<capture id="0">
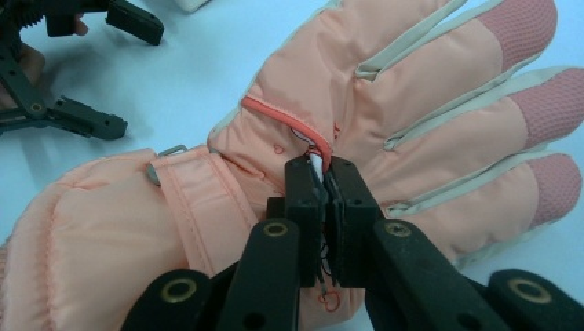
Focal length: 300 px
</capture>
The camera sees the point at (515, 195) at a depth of 94 mm.
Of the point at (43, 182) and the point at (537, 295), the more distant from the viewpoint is the point at (43, 182).
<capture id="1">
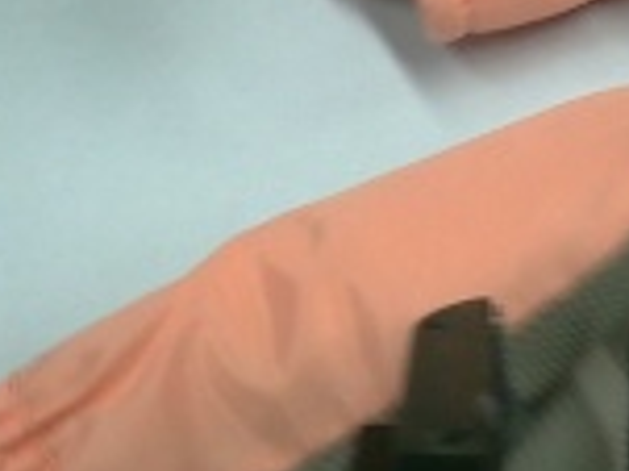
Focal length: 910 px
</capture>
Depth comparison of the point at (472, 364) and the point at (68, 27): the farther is the point at (68, 27).
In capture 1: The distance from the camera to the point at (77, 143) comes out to 223 mm.
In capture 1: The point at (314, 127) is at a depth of 211 mm.
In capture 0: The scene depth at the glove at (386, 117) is 103 mm.
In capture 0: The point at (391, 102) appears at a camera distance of 101 mm.
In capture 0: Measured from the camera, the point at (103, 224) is 91 mm away.
